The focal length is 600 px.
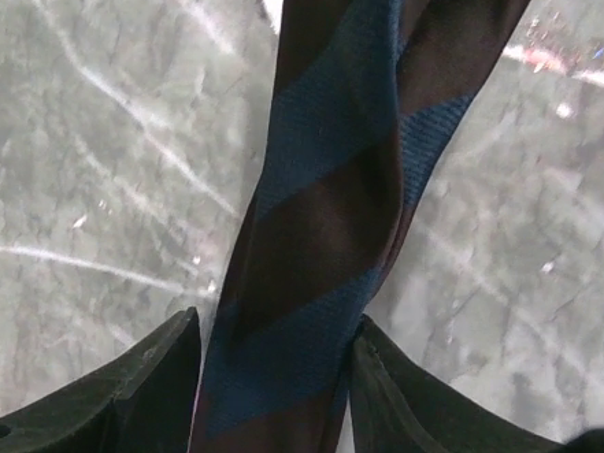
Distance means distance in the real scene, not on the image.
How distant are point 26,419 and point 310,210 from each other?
0.242 ft

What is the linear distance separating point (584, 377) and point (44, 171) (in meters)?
0.15

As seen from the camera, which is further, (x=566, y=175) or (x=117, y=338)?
(x=117, y=338)

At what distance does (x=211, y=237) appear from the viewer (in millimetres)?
152

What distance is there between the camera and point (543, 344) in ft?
0.48

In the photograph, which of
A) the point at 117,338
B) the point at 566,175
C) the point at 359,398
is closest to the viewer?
the point at 359,398

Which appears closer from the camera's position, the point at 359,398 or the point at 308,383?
the point at 359,398

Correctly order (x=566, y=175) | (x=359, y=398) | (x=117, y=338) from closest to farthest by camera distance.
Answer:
(x=359, y=398)
(x=566, y=175)
(x=117, y=338)

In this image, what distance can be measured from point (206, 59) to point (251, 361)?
0.242 feet

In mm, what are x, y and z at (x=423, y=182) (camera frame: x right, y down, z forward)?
(28, -10, 140)

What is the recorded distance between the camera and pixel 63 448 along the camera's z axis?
0.07 meters

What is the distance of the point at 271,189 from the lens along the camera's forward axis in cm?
13.7

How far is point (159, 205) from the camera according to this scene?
152mm

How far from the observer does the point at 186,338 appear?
0.13 metres

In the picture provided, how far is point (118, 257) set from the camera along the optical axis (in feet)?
0.51

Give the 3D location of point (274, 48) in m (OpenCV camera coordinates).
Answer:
(-0.006, -0.041, 0.139)

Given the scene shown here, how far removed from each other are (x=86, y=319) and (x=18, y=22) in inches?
3.07

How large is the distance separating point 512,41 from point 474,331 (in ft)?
0.23

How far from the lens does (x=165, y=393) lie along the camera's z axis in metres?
0.11

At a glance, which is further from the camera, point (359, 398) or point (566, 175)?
point (566, 175)

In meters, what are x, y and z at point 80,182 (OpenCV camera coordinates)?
(-0.057, -0.011, 0.153)

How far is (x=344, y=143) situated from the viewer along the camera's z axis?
0.13m
